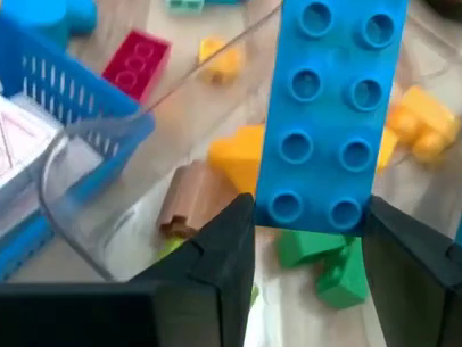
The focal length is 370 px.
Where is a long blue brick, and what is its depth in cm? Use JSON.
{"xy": [333, 77], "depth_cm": 9.6}
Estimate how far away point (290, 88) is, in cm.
9.4
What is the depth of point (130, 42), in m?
0.277
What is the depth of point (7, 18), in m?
0.205
